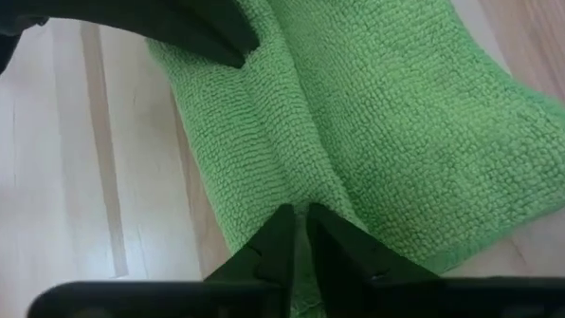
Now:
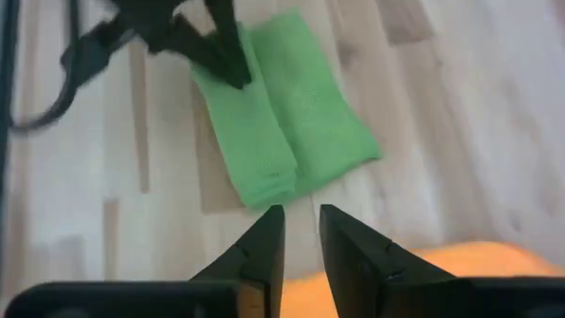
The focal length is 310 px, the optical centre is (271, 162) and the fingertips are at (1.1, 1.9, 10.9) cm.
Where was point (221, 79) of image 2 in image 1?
[199, 57]
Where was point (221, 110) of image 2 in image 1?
[201, 112]
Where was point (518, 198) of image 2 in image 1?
out of view
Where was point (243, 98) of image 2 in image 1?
[241, 79]
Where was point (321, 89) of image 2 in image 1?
[415, 29]
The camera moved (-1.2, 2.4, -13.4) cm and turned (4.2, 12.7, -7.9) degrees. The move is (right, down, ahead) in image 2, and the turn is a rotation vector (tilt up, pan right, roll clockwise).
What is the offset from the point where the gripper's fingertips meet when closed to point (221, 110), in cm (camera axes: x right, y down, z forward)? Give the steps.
In image 1: (201, 112)
Lens distortion: small
Without the rotation = (201, 112) rotated by (-4.2, -12.7, 7.9) degrees = (132, 118)
Parallax in x = 132 - 221 = -89 px
Pixels from centre = 132 - 271 = -139 px
Depth = (focal length × move right - pixels from centre × move ahead) / parallax = (310 × (-1.2) - (-139) × (-13.4)) / (-89) = (-372 - 1862.6) / (-89) = -2234.6 / (-89) = 25.1 cm
Right of the camera = (x - centre x) × depth / focal length = (221 - 271) × 25.1 / 310 = -4.0 cm
Down from the camera = (y - centre y) × depth / focal length = (110 - 162) × 25.1 / 310 = -4.2 cm
From the fingertips = (right, down, depth) - fingertips = (-4.0, -4.2, 25.1) - (1.1, 1.9, 10.9) = (-5.1, -6.1, 14.2) cm
If I closed now, would that point be between the fingertips? no
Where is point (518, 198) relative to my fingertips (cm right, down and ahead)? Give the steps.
In image 1: out of view, so can't triangulate
Depth by eye ≈ 21.6 cm
Right of the camera ≈ 17.4 cm
Down from the camera ≈ 2.6 cm
From the fingertips = (right, down, depth) - fingertips = (17.4, 2.6, 21.6) - (1.1, 1.9, 10.9) = (16.3, 0.7, 10.7) cm
If I closed now, would that point be between the fingertips? no
